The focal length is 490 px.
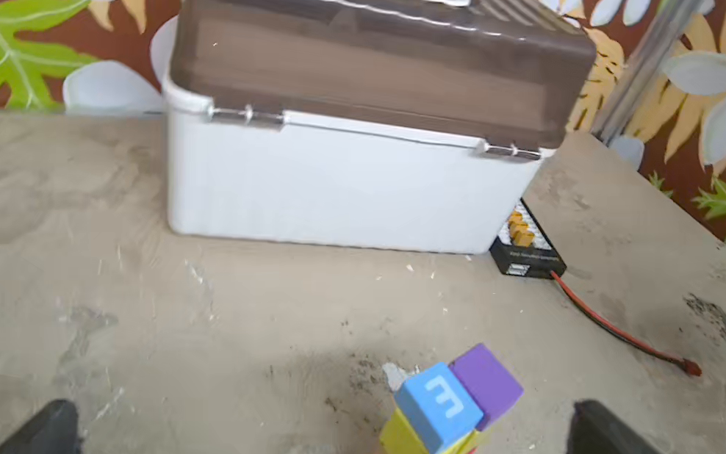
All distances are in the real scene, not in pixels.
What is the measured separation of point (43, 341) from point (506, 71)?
36.8 cm

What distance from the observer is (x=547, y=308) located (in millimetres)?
495

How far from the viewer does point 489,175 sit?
17.05 inches

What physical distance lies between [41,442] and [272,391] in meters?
0.27

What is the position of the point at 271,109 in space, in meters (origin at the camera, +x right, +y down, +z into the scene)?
(-0.065, -0.078, 0.335)

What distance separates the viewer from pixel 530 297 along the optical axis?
1.638 feet

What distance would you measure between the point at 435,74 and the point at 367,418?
0.23 meters

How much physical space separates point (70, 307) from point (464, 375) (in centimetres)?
26.5

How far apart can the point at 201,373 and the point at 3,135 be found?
11.70 inches

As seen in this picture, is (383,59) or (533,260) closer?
(383,59)

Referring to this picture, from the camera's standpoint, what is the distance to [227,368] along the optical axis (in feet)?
1.14

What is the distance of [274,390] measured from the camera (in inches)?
13.74

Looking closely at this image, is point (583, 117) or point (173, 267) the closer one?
point (173, 267)

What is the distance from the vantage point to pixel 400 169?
1.329ft

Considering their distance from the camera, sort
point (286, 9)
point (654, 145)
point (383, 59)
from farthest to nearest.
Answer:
point (654, 145)
point (383, 59)
point (286, 9)

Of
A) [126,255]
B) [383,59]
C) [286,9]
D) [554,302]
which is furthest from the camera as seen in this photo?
[554,302]

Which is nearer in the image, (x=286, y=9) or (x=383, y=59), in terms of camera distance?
(x=286, y=9)

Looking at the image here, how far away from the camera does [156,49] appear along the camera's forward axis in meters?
0.51

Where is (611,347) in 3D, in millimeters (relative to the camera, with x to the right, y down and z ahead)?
(221, 97, 486)

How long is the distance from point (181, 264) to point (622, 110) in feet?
2.55

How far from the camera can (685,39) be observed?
2.557 feet

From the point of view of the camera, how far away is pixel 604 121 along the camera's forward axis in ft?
2.90

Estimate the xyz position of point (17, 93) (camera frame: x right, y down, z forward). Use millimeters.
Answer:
(-367, -131, 482)
